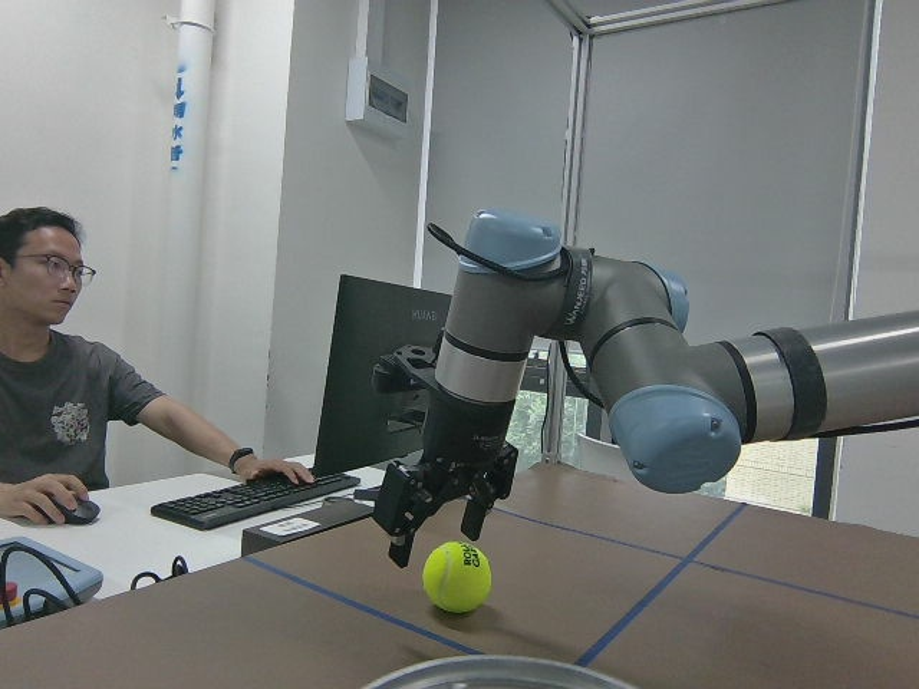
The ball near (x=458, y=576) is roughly 0.069 metres across.
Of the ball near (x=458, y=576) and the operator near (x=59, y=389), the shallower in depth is the ball.
